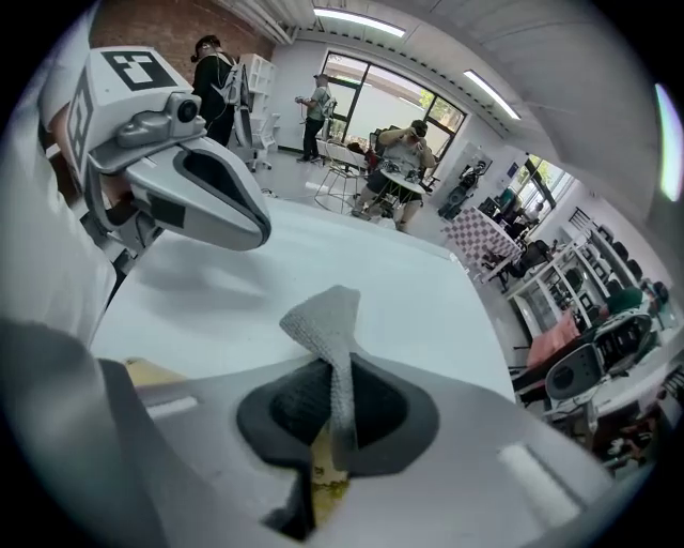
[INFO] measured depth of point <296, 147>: 3.337 meters
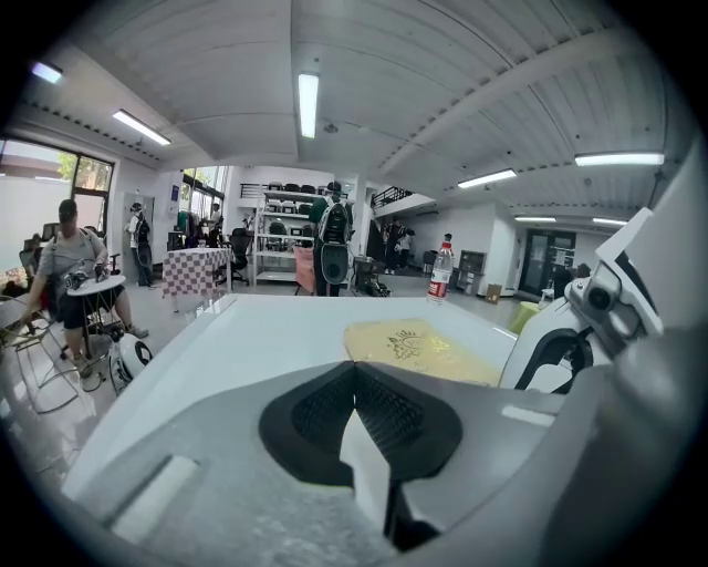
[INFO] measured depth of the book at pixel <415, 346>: 0.238 meters
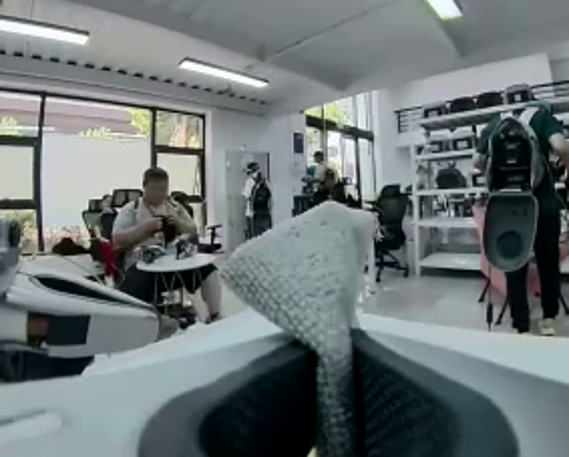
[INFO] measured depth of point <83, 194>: 4.169 meters
